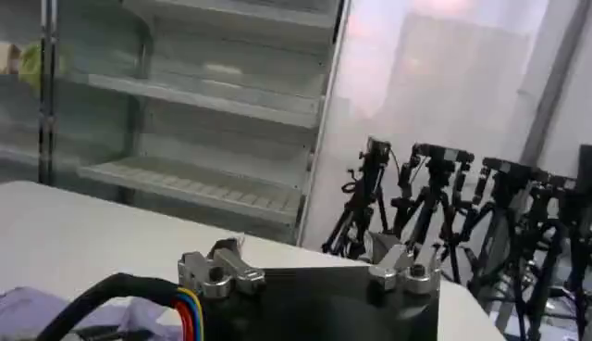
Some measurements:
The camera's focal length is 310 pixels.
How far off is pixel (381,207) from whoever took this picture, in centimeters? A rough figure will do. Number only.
125

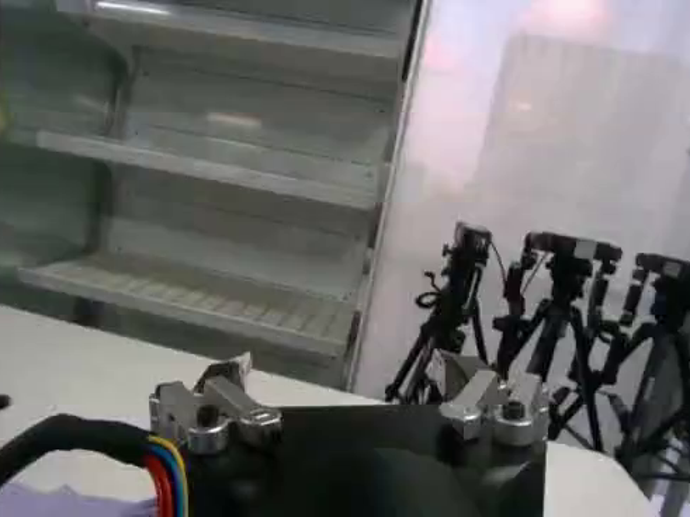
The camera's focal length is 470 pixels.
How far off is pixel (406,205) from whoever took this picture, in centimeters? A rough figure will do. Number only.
151

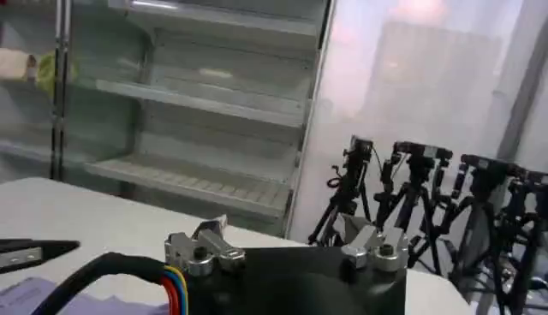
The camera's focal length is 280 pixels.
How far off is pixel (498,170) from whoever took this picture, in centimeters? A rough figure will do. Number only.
110

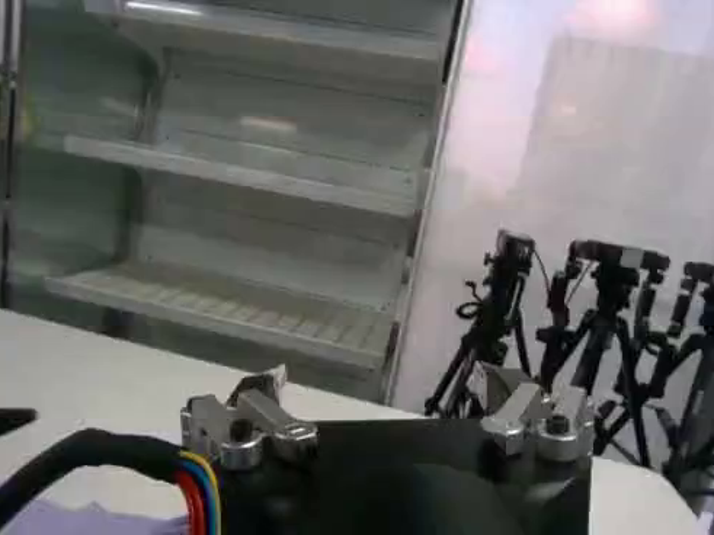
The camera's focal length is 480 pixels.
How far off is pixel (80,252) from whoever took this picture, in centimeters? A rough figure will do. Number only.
137

